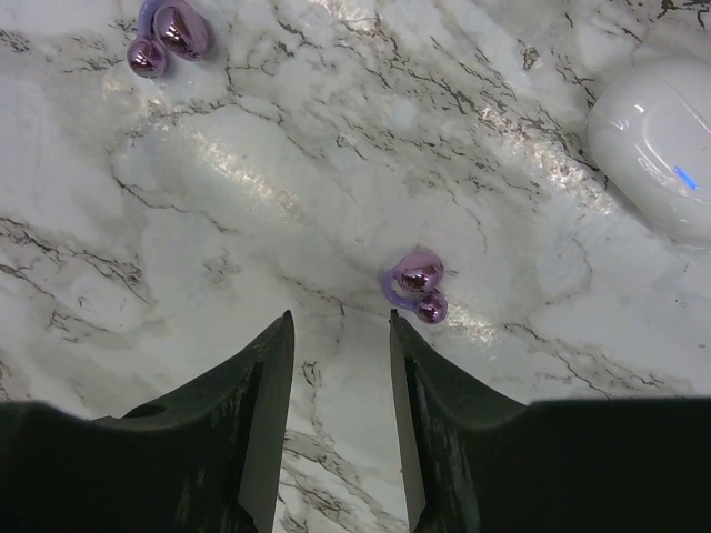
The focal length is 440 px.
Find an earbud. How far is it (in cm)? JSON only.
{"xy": [169, 22], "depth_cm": 13.9}
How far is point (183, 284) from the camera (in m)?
0.188
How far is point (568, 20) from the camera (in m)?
0.141
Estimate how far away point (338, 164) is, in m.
0.164
